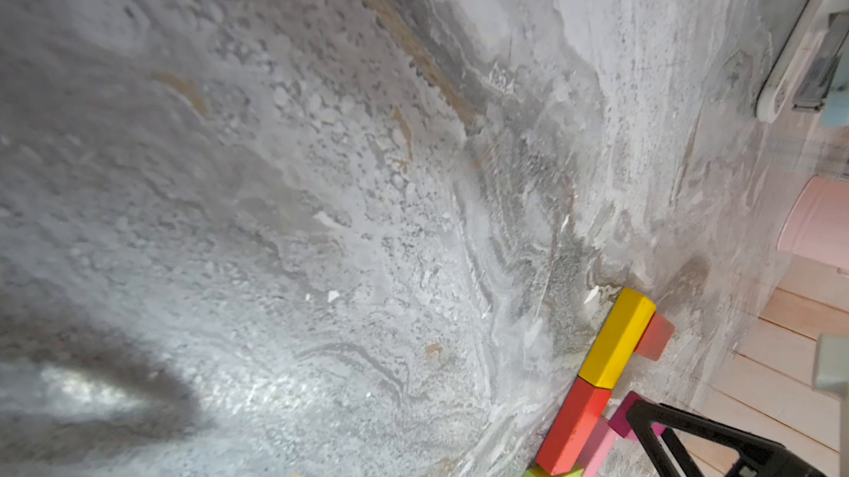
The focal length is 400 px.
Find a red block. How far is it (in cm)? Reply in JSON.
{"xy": [586, 398], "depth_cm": 24.6}
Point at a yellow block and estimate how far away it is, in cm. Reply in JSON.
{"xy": [633, 310], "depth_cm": 23.7}
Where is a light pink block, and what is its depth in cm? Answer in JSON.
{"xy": [590, 453], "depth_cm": 29.1}
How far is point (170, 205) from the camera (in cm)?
8.1
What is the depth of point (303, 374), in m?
0.118
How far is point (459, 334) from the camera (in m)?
0.159
